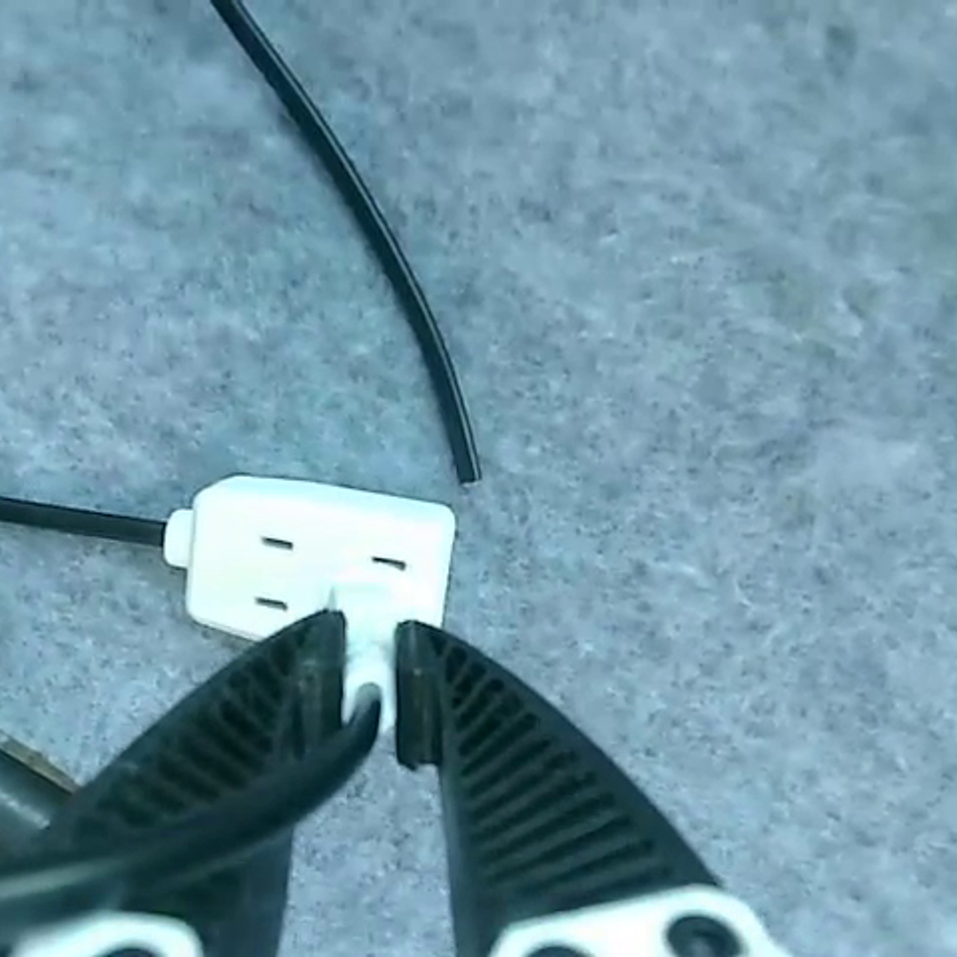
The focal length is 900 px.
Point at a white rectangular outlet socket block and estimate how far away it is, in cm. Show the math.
Position in the image: (266, 547)
Endpoints: (163, 547), (447, 579)
Span in the image = √((447 - 163)² + (579 - 547)²) = 286 px
True span ≈ 5.6 cm
Distance = focal length · true span / span in the image = 900 · 5.6 / 286 = 17.6 cm
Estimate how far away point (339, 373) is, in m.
0.175
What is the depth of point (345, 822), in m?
0.193
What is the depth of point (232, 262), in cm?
17.3
